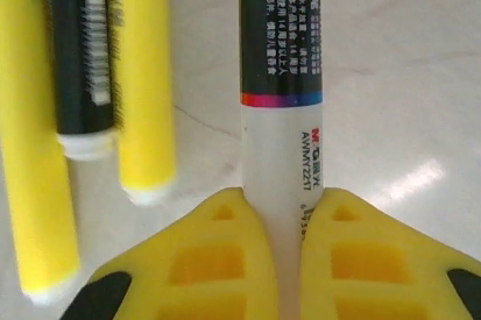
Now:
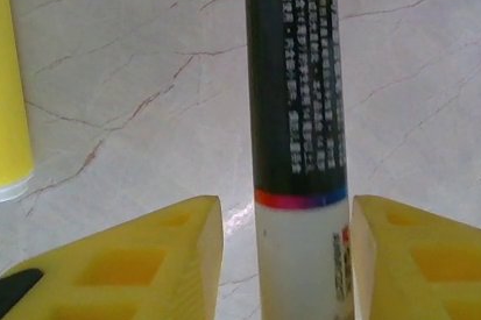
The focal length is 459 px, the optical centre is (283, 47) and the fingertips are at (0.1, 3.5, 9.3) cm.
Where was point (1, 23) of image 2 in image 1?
[161, 27]
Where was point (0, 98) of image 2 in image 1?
[154, 101]
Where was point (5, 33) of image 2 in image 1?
[163, 36]
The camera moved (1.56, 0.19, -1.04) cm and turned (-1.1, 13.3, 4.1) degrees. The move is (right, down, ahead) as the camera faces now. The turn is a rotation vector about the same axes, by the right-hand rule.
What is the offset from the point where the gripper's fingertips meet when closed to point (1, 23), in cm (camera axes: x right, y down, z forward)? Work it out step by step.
In image 1: (161, 27)
Lens distortion: small, but the parallax is too slight for a reliable depth
Depth by eye ≈ 12.5 cm
Right of the camera = (x − centre x) × depth ÷ focal length = (1 − 283) × 12.5 ÷ 459 = -7.7 cm
Down from the camera = (y − centre y) × depth ÷ focal length = (23 − 47) × 12.5 ÷ 459 = -0.7 cm
From the fingertips = (right, down, depth) − fingertips = (-7.7, -0.7, 12.5) − (0.1, 3.5, 9.3) = (-7.8, -4.2, 3.2) cm
If I closed now, would that point be between the fingertips? no
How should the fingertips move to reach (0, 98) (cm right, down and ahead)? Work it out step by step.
In image 1: (154, 101)
Lens distortion: small
Without the rotation = (154, 101) rotated by (1.1, -13.3, -4.1) degrees = (34, 111)
Shift in x = 34 − 0 = 34 px
Pixels from centre = 34 − 283 = -249 px
Depth = (focal length × move right − pixels from centre × move ahead) ÷ shift = (459 × 1.56 − (-249) × (-1.04)) ÷ 34 = (716.04 − 258.96) ÷ 34 = 457.08 ÷ 34 = 13.4 cm
Right of the camera = (x − centre x) × depth ÷ focal length = (0 − 283) × 13.4 ÷ 459 = -8.3 cm
Down from the camera = (y − centre y) × depth ÷ focal length = (98 − 47) × 13.4 ÷ 459 = 1.5 cm
From the fingertips = (right, down, depth) − fingertips = (-8.3, 1.5, 13.4) − (0.1, 3.5, 9.3) = (-8.4, -2.0, 4.1) cm
If I closed now, would that point be between the fingertips? no
